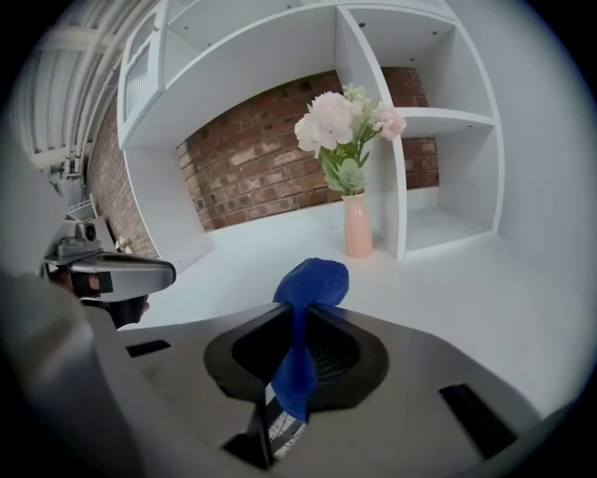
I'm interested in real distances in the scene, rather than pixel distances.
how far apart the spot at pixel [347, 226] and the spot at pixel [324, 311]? Approx. 20.7 cm.
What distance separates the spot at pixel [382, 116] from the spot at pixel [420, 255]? Approx. 24.3 cm.
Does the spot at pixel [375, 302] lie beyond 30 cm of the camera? Nope.
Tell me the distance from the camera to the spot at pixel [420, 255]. Approx. 22.1 cm.
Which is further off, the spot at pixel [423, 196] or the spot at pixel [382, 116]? The spot at pixel [423, 196].
